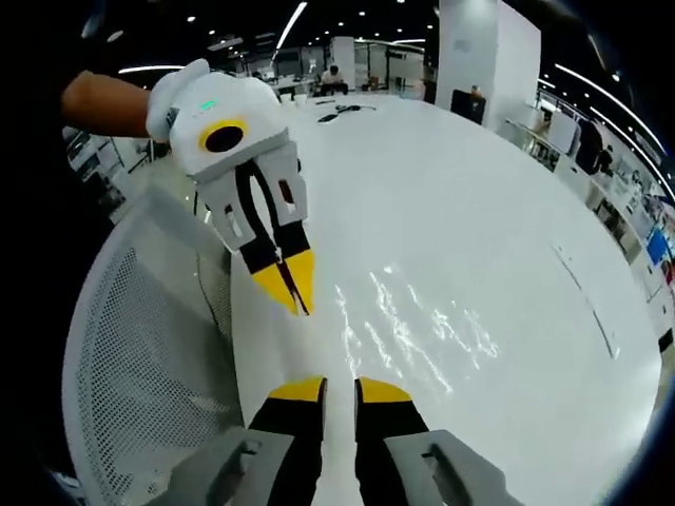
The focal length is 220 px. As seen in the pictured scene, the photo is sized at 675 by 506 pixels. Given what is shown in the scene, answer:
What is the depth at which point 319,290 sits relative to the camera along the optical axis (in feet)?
0.866

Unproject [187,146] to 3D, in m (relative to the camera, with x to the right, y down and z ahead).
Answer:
(-0.083, -0.068, 0.086)

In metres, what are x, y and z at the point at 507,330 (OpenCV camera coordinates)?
(0.214, 0.075, 0.214)

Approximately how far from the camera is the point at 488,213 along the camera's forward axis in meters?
0.351

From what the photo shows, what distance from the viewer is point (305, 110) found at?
0.894 meters

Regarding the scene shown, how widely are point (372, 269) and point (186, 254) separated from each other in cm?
25.1

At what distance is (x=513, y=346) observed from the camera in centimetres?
20.0

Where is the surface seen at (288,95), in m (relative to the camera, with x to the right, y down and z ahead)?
(-0.299, -1.052, 1.002)

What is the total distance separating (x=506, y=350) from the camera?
0.652 ft

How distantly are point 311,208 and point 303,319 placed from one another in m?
0.201

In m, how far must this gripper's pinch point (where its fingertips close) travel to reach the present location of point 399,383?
0.099

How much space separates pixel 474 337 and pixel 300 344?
0.197m

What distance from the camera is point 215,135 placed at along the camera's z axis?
0.090 metres

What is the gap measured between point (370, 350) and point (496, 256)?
9.78 inches

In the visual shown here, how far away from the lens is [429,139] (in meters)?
0.585

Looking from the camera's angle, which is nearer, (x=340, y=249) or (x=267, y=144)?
(x=267, y=144)

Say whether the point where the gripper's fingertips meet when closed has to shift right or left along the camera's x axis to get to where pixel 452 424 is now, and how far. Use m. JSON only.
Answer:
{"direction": "right", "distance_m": 0.102}

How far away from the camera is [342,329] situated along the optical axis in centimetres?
23.3

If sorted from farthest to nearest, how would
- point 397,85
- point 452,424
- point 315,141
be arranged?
point 397,85
point 315,141
point 452,424

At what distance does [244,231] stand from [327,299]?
0.138m

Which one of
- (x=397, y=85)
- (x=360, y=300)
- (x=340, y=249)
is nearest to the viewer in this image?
(x=360, y=300)

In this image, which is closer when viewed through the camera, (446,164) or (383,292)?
(383,292)

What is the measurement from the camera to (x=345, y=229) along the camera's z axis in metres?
0.327

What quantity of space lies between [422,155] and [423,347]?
0.496 m

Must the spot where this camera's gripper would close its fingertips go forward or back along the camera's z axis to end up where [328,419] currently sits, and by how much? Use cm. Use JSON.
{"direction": "forward", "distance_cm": 4.8}

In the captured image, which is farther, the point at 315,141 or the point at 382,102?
the point at 382,102

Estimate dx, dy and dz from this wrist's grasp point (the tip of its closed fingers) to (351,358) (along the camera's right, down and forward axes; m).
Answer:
(0.002, 0.034, 0.085)
